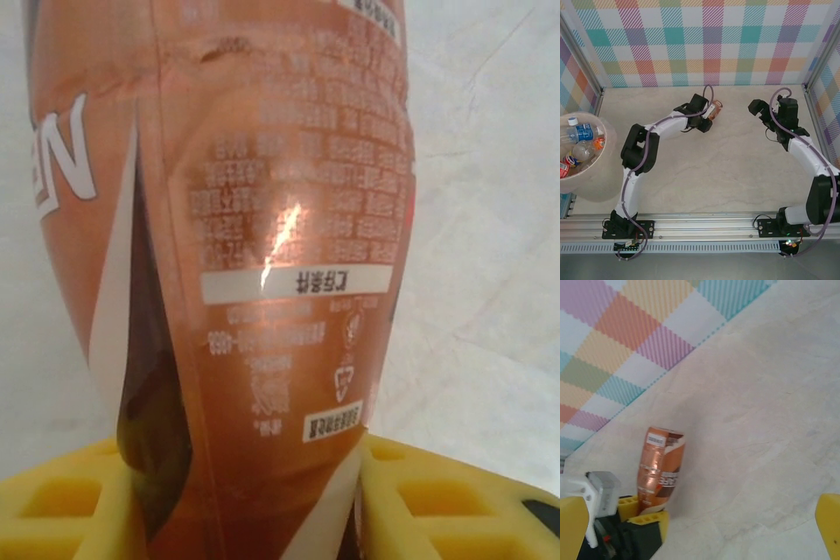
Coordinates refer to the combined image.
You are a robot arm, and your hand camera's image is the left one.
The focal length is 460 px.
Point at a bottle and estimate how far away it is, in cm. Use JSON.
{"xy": [256, 256], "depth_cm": 5.6}
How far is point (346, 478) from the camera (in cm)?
6.9
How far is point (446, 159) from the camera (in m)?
0.14
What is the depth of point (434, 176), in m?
0.14
